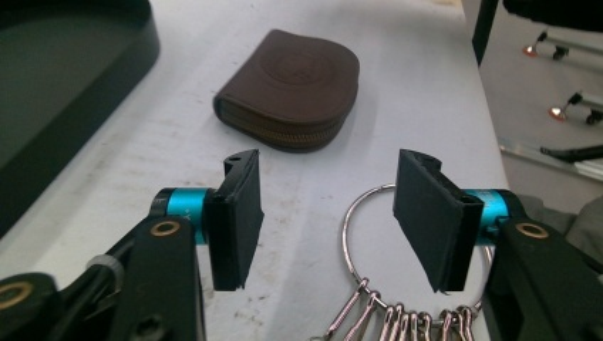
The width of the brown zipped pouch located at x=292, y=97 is 3.2 in.
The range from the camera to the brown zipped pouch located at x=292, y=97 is 8.0 in.
